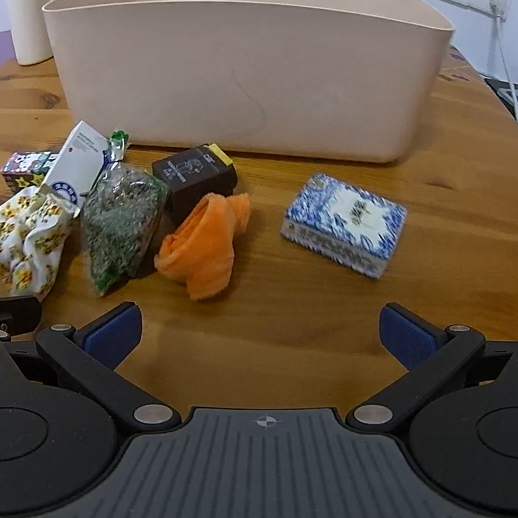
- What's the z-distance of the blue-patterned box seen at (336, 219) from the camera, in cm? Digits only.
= 21.0
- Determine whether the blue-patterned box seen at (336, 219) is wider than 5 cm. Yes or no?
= yes
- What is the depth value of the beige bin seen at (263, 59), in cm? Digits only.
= 21.4
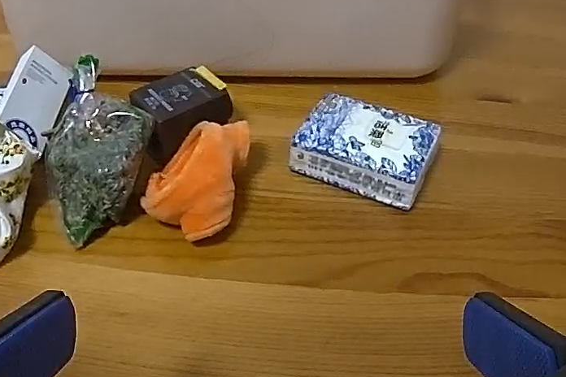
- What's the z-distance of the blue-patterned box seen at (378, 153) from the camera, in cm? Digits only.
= 28.6
